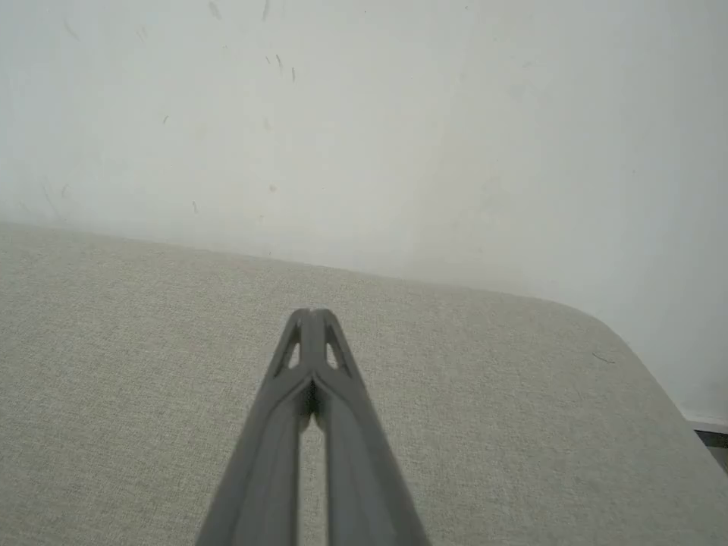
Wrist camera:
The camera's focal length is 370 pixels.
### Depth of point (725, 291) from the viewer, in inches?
24.4 inches

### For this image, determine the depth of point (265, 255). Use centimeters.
60.8 centimeters

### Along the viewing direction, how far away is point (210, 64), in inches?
17.7 inches

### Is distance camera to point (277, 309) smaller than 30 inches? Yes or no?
Yes

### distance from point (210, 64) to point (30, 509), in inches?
19.0 inches

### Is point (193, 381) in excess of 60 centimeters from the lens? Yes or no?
No

